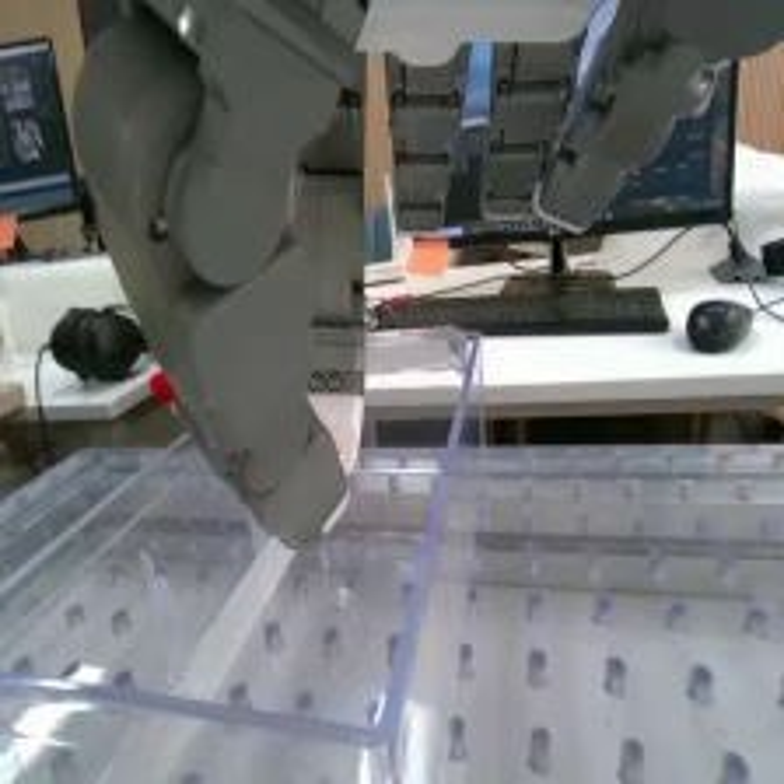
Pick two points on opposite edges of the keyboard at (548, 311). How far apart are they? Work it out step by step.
Real size ≈ 45.3 cm
Opposite edges: (379, 311), (663, 311)
Size in the image = 663 − 379 = 284 px
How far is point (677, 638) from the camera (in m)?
0.163
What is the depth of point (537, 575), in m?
0.196
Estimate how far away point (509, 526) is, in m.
0.225
